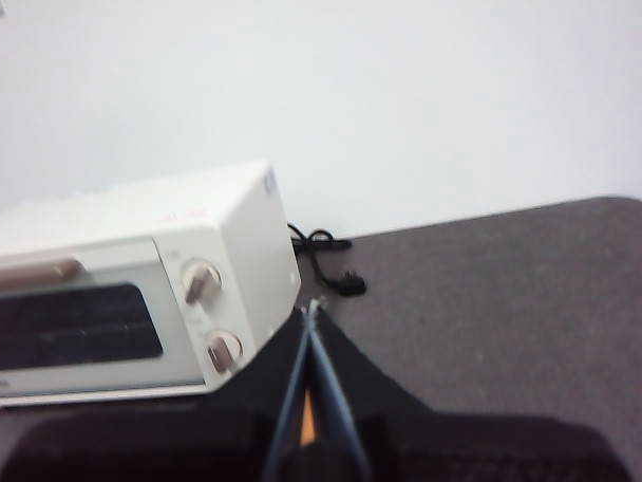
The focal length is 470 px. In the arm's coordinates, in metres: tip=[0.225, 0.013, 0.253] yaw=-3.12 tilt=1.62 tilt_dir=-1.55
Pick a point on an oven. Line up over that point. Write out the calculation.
Oven: pixel (126, 286)
Where the gripper would land: below the picture
Gap right in the picture ≈ -0.193 m
Gap up in the picture ≈ 0.287 m
Picture right, in the arm's axes = (cos(yaw), sin(yaw)) = (cos(-3.12), sin(-3.12)) = (-1.000, -0.022)
Picture up, in the arm's axes = (-sin(yaw), cos(yaw)) = (0.022, -1.000)
Move = gap right · picture right + gap up · picture up = -0.193 · (-1.000, -0.022) + 0.287 · (0.022, -1.000) = (0.199, -0.283) m
New position = tip + move = (0.225, 0.013) + (0.199, -0.283) = (0.424, -0.270) m
Length of the move = √(0.199² + (-0.283)²) = 0.346 m
Already lined up (within 0.02 m)? 0.346 ≥ 0.02, so no
